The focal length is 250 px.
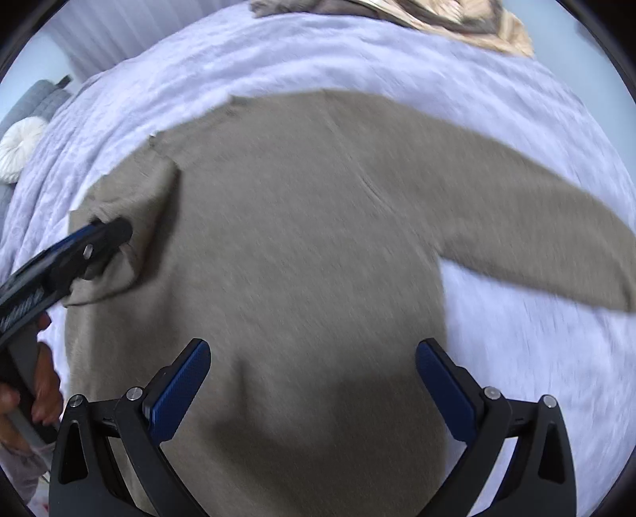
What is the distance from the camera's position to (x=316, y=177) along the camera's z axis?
18.6 centimetres

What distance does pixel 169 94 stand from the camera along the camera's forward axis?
10.63 inches

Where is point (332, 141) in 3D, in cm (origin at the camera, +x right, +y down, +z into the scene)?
(1.7, -11.4, 19.5)

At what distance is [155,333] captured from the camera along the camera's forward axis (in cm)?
16.4

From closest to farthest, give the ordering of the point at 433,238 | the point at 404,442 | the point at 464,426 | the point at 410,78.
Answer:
the point at 464,426
the point at 404,442
the point at 433,238
the point at 410,78

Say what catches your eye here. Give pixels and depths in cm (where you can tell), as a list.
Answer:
- sleeve (536, 230)
- sweater (301, 238): 17.1 cm

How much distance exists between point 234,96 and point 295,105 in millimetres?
87

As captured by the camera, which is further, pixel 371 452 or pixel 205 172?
pixel 205 172

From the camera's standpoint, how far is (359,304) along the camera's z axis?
148 millimetres

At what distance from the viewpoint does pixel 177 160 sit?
0.22m

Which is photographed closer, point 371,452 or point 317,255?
point 371,452

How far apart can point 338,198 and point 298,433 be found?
0.16 meters

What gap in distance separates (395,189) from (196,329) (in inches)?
7.09

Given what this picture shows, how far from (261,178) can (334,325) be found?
135 millimetres

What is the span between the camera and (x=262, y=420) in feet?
0.43

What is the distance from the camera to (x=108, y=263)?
0.18 meters

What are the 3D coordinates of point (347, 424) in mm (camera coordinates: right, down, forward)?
(20, 90, 123)

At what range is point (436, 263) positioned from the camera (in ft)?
0.48
